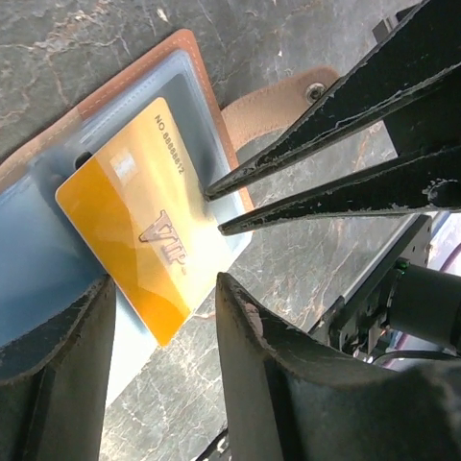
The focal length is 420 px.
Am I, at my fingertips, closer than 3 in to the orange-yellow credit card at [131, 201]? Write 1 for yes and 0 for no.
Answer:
1
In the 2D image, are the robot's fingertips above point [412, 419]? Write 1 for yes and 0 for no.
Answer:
1
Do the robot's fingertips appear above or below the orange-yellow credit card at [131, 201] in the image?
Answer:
below
